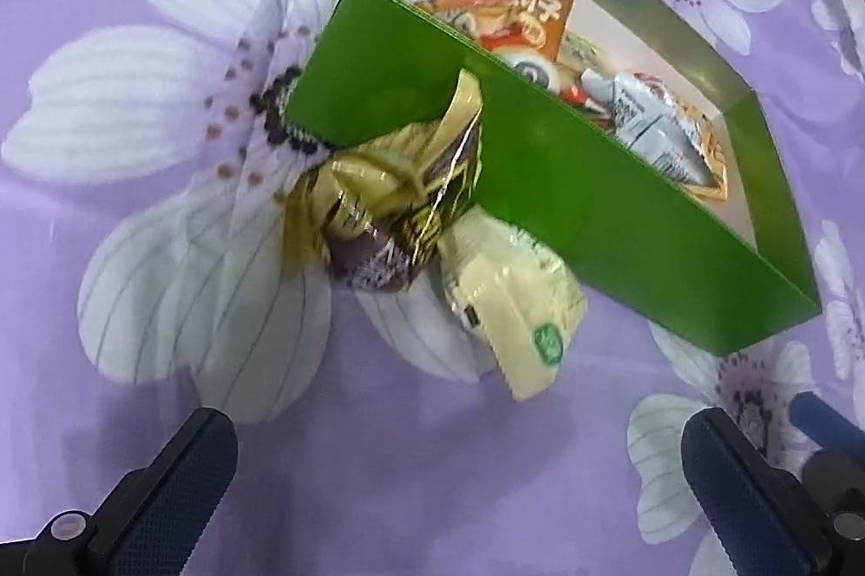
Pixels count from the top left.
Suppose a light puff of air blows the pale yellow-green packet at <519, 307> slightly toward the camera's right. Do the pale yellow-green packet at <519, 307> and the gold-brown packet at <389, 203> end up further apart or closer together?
further apart
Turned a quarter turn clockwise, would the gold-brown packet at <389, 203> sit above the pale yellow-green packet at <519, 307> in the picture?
yes
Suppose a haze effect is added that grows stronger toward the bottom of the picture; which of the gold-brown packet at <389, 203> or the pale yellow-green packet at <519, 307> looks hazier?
the pale yellow-green packet
